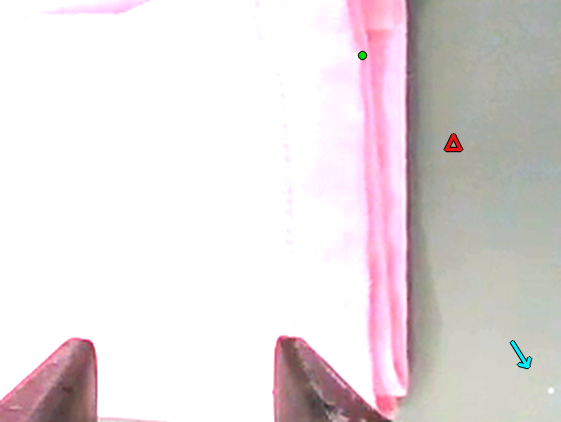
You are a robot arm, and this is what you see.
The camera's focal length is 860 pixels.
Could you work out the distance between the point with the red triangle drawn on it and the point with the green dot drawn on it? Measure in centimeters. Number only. 2.6
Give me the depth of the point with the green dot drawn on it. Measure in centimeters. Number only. 17.1
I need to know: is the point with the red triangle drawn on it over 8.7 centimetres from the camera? yes
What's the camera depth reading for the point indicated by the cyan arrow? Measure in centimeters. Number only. 18.9
